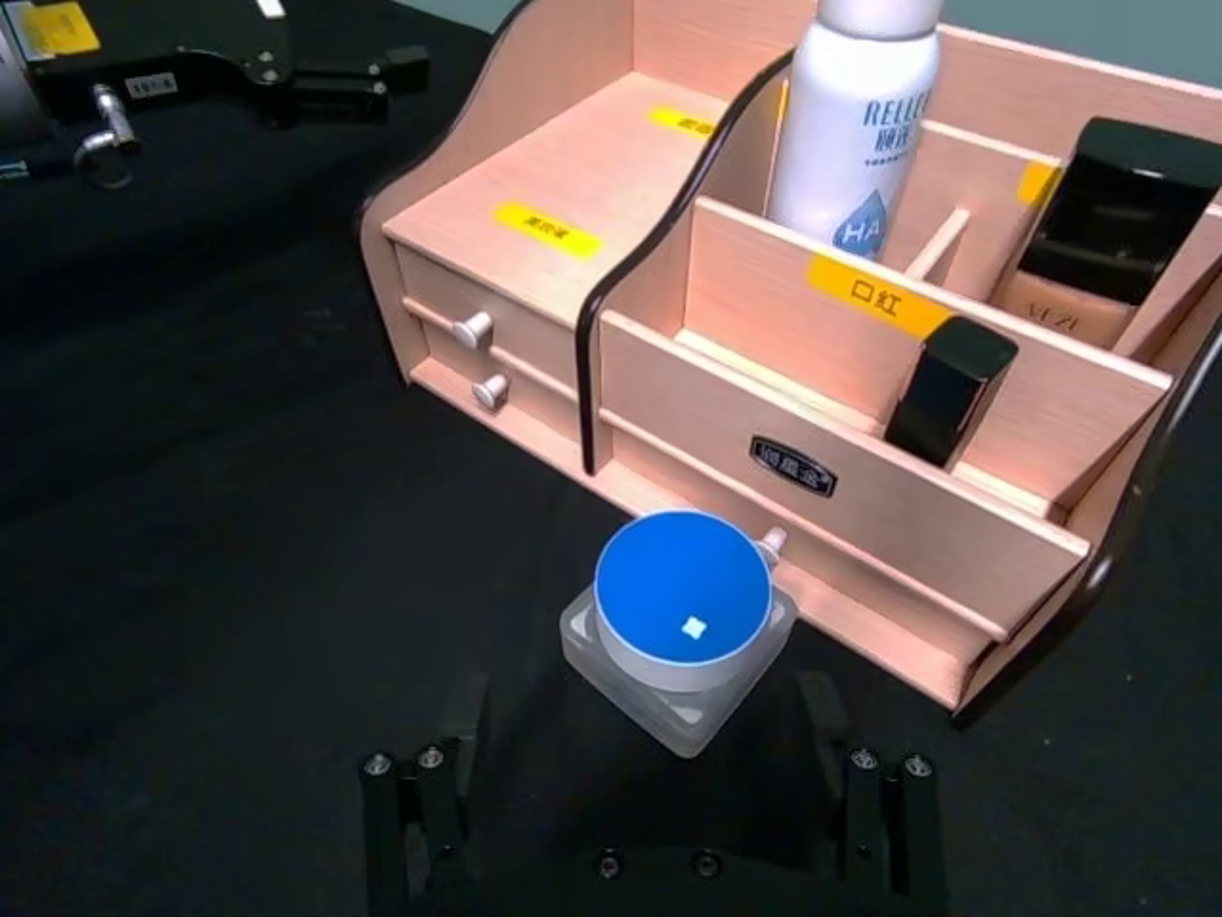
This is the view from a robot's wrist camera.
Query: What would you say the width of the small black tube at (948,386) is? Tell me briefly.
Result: The breadth of the small black tube at (948,386) is about 18 millimetres.
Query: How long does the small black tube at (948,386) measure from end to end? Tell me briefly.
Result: The estimate for the length of the small black tube at (948,386) is 40 millimetres.
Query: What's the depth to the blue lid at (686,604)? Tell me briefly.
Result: From the viewpoint of this photo, the blue lid at (686,604) is 233 millimetres away.
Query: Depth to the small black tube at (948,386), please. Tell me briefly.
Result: In this image, the depth of the small black tube at (948,386) is roughly 195 millimetres.
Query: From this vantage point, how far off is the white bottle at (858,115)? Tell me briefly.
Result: The white bottle at (858,115) is at a depth of 224 millimetres.
